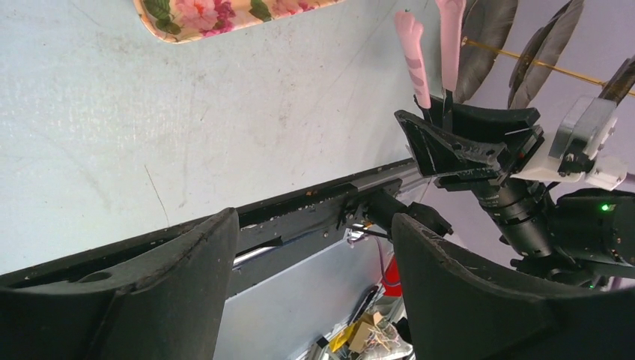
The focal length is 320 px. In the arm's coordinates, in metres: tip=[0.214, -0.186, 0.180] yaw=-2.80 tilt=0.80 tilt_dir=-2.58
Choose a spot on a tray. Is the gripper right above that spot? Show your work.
Tray: at (179, 20)
Where the gripper would land: (152, 96)
Error right in the picture ≈ 0.033 m
Error up in the picture ≈ 0.048 m
Picture right, in the arm's axes = (cos(yaw), sin(yaw)) = (cos(-2.80), sin(-2.80)) = (-0.942, -0.335)
Picture up, in the arm's axes = (-sin(yaw), cos(yaw)) = (0.335, -0.942)
Move = error right × picture right + error up × picture up = 0.033 × (-0.942, -0.335) + 0.048 × (0.335, -0.942) = (-0.015, -0.056) m
New position = tip + move = (0.214, -0.186) + (-0.015, -0.056) = (0.199, -0.242) m
Distance to move = √((-0.015)² + (-0.056)²) = 0.058 m
Lined up (within 0.02 m)? 0.058 ≥ 0.02, so no
